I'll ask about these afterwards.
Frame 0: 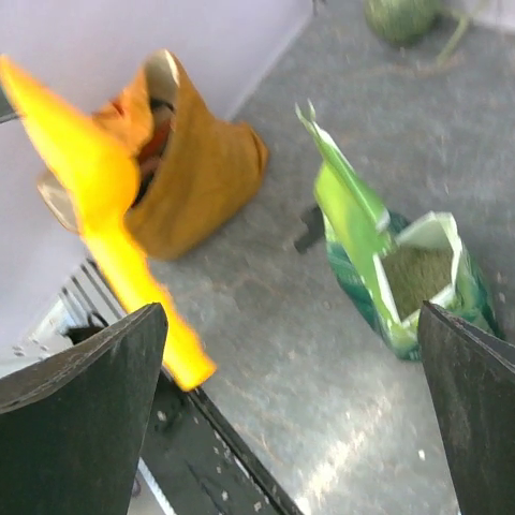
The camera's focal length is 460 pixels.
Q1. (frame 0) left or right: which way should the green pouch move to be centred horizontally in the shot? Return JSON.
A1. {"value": "left"}

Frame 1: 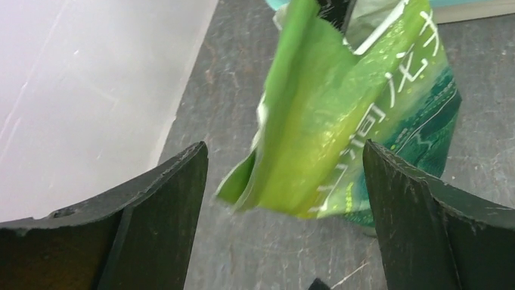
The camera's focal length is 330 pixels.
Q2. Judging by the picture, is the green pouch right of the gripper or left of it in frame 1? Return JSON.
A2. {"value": "right"}

